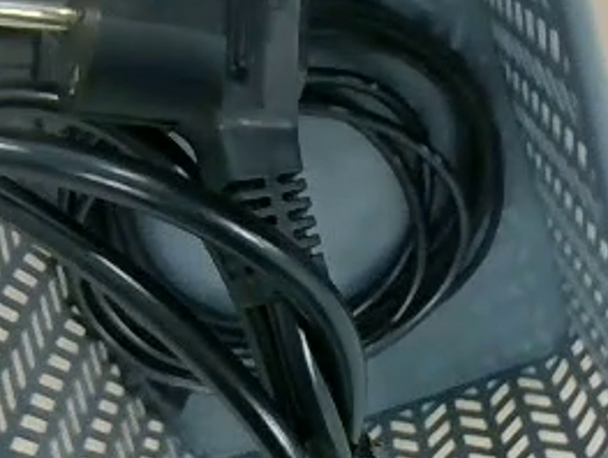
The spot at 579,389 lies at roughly 36.3 centimeters from the camera.
